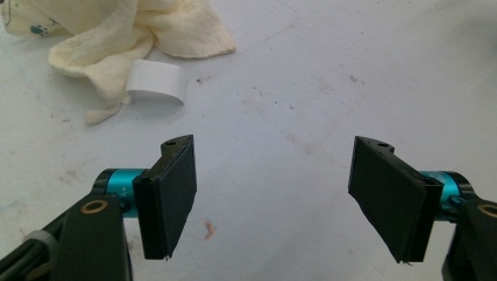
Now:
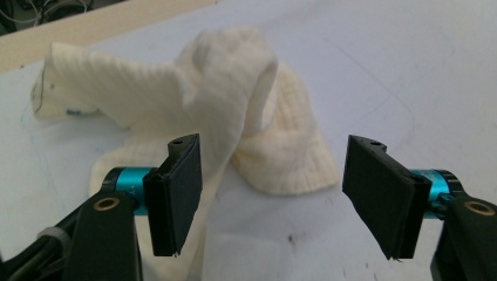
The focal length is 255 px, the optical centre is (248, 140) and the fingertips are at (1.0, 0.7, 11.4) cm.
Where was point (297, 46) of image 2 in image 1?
out of view
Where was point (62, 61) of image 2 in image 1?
out of view
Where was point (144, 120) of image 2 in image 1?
[89, 21]
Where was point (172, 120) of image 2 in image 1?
[106, 12]
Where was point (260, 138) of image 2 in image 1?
[170, 19]
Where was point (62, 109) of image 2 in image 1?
[27, 25]
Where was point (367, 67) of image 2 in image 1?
out of view
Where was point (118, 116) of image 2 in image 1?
[69, 23]
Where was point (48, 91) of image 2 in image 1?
[14, 8]
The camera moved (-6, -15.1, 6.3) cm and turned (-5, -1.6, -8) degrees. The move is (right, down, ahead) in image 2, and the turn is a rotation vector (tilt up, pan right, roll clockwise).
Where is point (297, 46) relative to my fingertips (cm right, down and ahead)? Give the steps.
Same point in image 1: out of view, so can't triangulate
Depth ≈ 26.7 cm
Right of the camera = (x - centre x) × depth / focal length = (297 - 248) × 26.7 / 255 = 5.1 cm
Down from the camera = (y - centre y) × depth / focal length = (46 - 140) × 26.7 / 255 = -9.8 cm
Offset = (right, down, depth) - fingertips = (5.1, -9.8, 26.7) - (1.0, 0.7, 11.4) = (4.1, -10.5, 15.3) cm
Between the fingers? no
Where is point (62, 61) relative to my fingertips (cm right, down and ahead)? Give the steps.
Same point in image 1: out of view, so can't triangulate
Depth ≈ 17.2 cm
Right of the camera ≈ -12.7 cm
Down from the camera ≈ -5.4 cm
Offset = (right, down, depth) - fingertips = (-12.7, -5.4, 17.2) - (1.0, 0.7, 11.4) = (-13.7, -6.1, 5.8) cm
Between the fingers? no
